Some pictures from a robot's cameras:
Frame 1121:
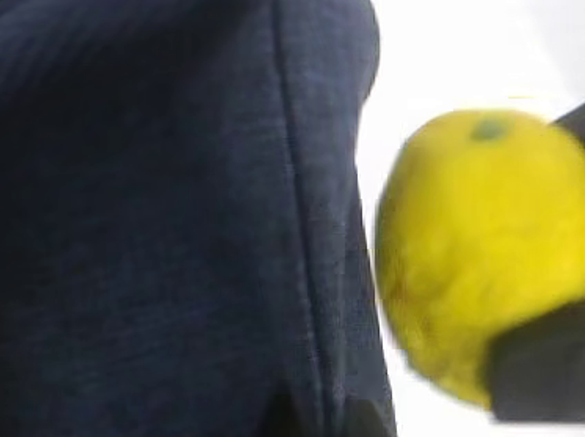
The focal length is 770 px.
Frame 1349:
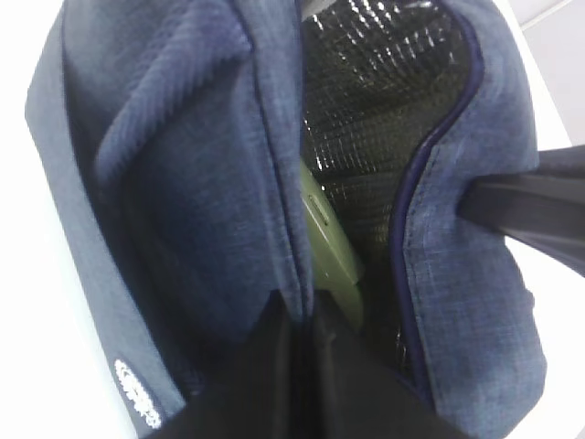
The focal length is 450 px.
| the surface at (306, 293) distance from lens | 102 mm |
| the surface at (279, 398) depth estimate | 72 mm |
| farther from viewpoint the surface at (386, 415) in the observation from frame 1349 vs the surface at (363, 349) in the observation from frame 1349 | the surface at (363, 349) in the observation from frame 1349 |
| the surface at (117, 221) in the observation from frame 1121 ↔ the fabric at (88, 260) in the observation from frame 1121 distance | 7 mm |
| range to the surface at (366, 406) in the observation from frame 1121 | 110 mm |
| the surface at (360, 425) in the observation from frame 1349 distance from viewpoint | 63 mm |
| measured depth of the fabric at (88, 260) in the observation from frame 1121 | 108 mm |
